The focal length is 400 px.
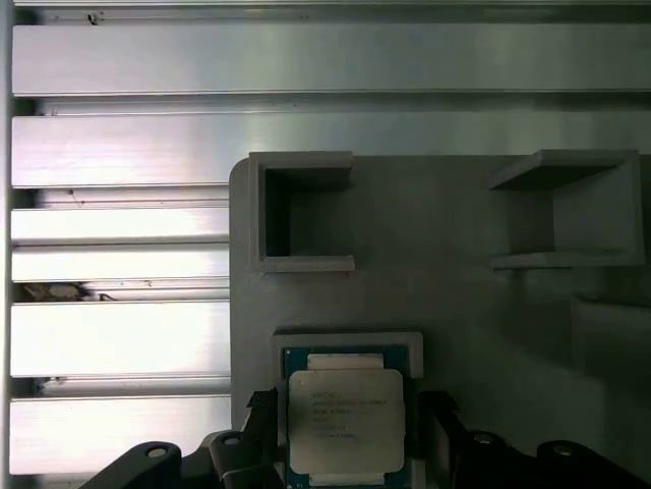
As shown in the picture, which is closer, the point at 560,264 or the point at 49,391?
the point at 560,264

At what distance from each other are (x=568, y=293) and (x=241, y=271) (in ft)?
0.45

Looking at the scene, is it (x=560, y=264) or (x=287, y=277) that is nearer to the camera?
(x=560, y=264)

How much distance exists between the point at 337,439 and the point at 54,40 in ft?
0.67

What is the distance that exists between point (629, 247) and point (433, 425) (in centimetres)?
8.5

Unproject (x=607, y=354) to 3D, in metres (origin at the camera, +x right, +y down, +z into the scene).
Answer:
(0.106, 0.039, 0.149)

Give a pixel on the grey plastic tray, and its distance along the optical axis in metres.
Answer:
(447, 294), 0.165 metres

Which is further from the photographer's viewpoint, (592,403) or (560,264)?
(592,403)

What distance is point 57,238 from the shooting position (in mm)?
170

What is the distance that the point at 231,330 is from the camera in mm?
163

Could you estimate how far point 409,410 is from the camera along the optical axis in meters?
0.15

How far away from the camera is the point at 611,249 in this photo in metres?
0.13

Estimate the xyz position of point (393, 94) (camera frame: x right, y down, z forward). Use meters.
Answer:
(0.030, -0.068, 0.175)

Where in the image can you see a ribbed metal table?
(113, 337)

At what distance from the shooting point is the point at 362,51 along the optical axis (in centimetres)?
17.4

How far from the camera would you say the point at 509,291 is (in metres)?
0.17

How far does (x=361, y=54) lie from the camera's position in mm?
174

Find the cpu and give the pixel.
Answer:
(345, 418)

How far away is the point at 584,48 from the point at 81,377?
0.26m

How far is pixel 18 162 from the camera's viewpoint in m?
0.17
